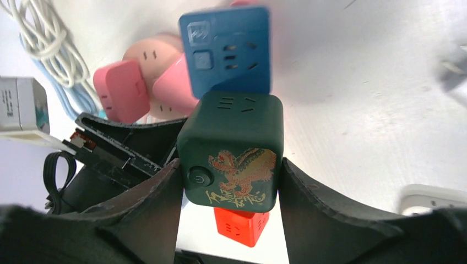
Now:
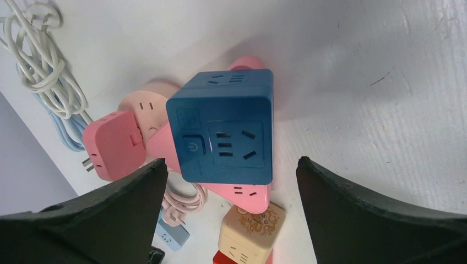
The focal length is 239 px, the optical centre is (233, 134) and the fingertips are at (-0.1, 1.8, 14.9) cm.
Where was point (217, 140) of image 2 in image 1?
[224, 53]
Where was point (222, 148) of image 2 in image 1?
[228, 60]
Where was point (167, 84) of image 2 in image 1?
[169, 36]
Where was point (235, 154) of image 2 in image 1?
[240, 66]
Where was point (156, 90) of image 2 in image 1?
[159, 39]
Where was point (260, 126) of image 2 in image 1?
[262, 36]
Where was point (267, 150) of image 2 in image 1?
[267, 61]
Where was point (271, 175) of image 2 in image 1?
[269, 87]
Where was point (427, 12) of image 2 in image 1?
out of view
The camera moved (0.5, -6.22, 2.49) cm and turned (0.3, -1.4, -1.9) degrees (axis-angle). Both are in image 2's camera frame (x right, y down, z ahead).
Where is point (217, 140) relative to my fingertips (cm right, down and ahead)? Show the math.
In image 1: (224, 53)
Lens distortion: small
With the camera's turn undone = (224, 53) rotated by (-0.3, 1.4, 1.9) degrees = (233, 54)
Parallax in y = 54 - 140 = -86 px
Pixels from centre = 54 - 134 = -80 px
Depth = (focal length * move down - pixels from centre * move ahead) / parallax = (239 * (-6.22) - (-80) * 2.49) / (-86) = (-1486.58 - (-199.2)) / (-86) = -1287.38 / (-86) = 15.0 cm
Right of the camera = (x - centre x) * depth / focal length = (217 - 233) * 15.0 / 239 = -1.0 cm
Down from the camera = (y - centre y) * depth / focal length = (140 - 134) * 15.0 / 239 = 0.4 cm
Offset = (right, down, depth) - fingertips = (-1.0, 0.4, 15.0) - (-0.1, 1.8, 14.9) = (-0.9, -1.4, 0.1) cm
Would closing now pinch that exact spot? maybe
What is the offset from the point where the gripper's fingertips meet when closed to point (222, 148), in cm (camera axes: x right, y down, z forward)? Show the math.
In image 1: (228, 60)
Lens distortion: small
With the camera's turn undone = (228, 60) rotated by (-0.3, 1.4, 1.9) degrees = (236, 61)
Parallax in y = 61 - 148 = -87 px
Pixels from centre = 61 - 134 = -73 px
Depth = (focal length * move down - pixels from centre * move ahead) / parallax = (239 * (-6.22) - (-73) * 2.49) / (-87) = (-1486.58 - (-181.77)) / (-87) = -1304.81 / (-87) = 15.0 cm
Right of the camera = (x - centre x) * depth / focal length = (222 - 233) * 15.0 / 239 = -0.7 cm
Down from the camera = (y - centre y) * depth / focal length = (148 - 134) * 15.0 / 239 = 0.9 cm
Offset = (right, down, depth) - fingertips = (-0.7, 0.9, 15.0) - (-0.1, 1.8, 14.9) = (-0.6, -0.9, 0.1) cm
Would closing now pinch that exact spot? maybe
